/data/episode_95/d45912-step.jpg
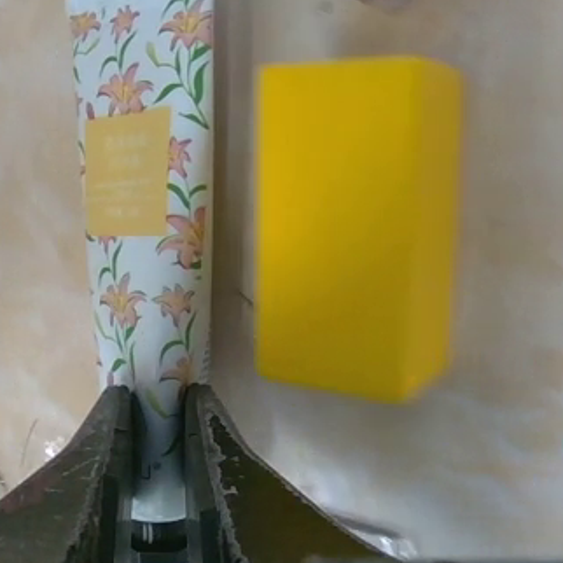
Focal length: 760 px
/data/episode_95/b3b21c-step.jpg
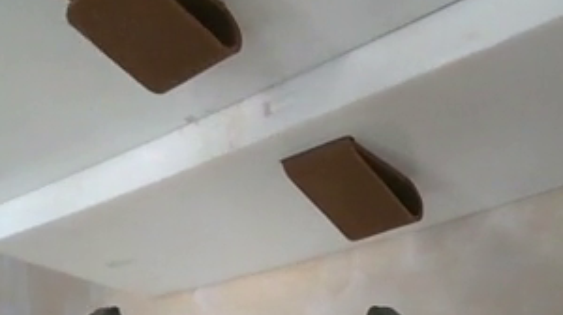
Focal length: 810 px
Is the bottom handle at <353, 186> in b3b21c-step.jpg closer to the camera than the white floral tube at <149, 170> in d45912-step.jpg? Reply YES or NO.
NO
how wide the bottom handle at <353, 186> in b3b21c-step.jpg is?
0.021 metres
